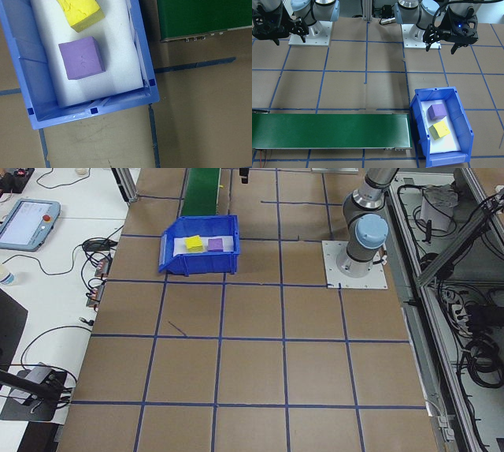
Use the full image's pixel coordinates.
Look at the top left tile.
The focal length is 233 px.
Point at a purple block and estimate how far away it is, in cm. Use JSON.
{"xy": [82, 57], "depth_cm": 38.1}
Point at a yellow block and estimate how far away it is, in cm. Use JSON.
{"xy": [80, 8], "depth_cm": 37.3}
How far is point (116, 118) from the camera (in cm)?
49.4
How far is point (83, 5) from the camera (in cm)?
37.2
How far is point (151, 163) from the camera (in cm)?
50.8
